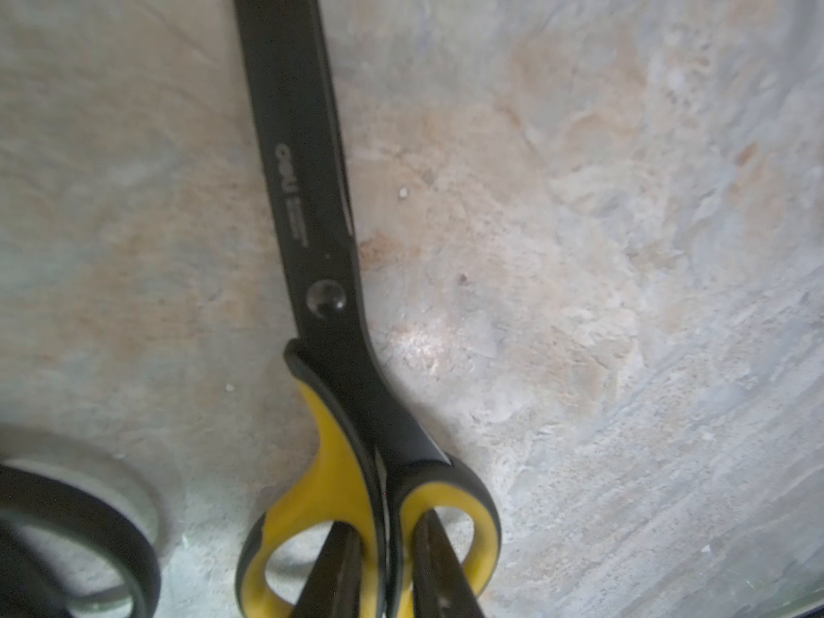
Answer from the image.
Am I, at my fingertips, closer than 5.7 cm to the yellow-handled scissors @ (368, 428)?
yep
